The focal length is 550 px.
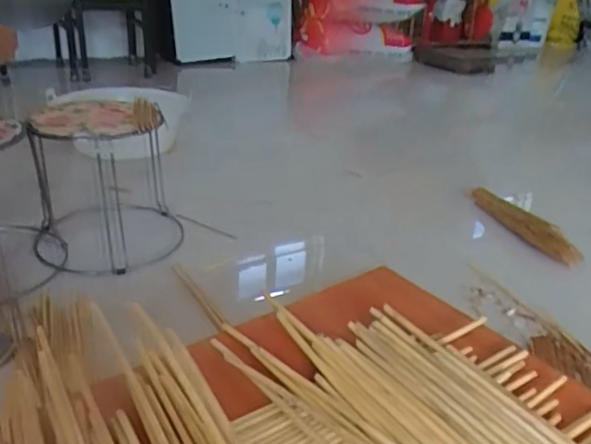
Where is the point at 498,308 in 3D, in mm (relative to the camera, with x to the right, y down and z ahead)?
(452, 192, 1220)

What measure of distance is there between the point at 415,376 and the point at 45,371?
396mm

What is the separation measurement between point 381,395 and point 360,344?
3.26 inches

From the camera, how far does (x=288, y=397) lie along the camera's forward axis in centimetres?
59.0

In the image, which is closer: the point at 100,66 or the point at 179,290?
the point at 179,290

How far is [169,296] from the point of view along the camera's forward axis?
117.4cm

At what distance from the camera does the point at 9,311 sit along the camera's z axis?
1054 mm

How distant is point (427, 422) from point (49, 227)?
3.432 ft

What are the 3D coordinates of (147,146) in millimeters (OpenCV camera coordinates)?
(-329, -167, 1222)

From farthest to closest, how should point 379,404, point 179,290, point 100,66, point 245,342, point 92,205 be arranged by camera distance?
point 100,66 → point 92,205 → point 179,290 → point 245,342 → point 379,404

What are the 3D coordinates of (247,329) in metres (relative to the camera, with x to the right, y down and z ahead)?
(-0.063, 0.141, 0.718)

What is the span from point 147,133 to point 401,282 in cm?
63.7

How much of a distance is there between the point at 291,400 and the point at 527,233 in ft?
3.76

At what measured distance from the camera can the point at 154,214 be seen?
1.46 meters

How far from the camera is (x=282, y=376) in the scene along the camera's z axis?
24.09 inches

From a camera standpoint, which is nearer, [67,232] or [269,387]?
[269,387]

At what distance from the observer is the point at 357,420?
557 millimetres

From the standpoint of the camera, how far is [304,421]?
0.56m

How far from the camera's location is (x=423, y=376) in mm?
617

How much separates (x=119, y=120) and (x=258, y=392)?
76.8 centimetres

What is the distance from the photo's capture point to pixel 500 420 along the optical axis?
1.849 ft

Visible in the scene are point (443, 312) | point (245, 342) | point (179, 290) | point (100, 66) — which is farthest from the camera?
point (100, 66)

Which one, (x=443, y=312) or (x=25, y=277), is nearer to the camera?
(x=443, y=312)
